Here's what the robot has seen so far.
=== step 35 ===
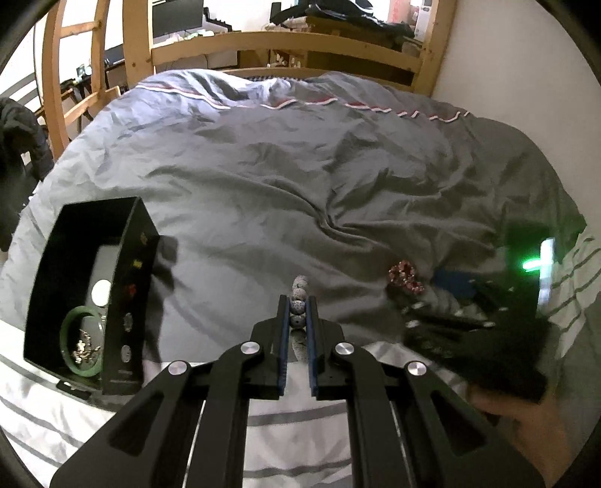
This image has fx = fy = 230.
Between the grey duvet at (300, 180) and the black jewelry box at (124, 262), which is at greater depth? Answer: grey duvet
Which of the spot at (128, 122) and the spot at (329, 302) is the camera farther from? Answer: spot at (128, 122)
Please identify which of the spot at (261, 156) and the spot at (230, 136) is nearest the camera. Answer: spot at (261, 156)
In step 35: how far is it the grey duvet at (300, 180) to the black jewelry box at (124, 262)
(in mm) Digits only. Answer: 216
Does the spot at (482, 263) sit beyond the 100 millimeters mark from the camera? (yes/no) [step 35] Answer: yes
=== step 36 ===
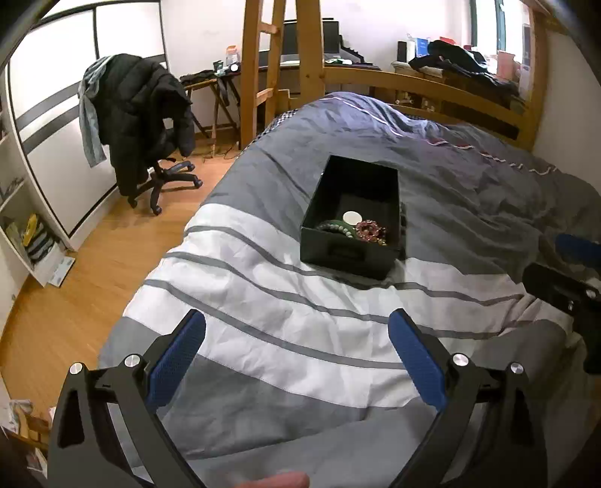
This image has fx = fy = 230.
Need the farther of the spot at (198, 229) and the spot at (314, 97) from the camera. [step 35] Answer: spot at (314, 97)
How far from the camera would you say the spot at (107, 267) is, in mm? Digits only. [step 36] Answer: 1022
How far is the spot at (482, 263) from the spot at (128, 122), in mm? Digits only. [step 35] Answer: 603
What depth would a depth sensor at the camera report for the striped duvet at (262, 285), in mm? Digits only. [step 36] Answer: 254
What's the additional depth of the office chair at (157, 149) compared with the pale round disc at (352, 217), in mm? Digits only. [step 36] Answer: 733
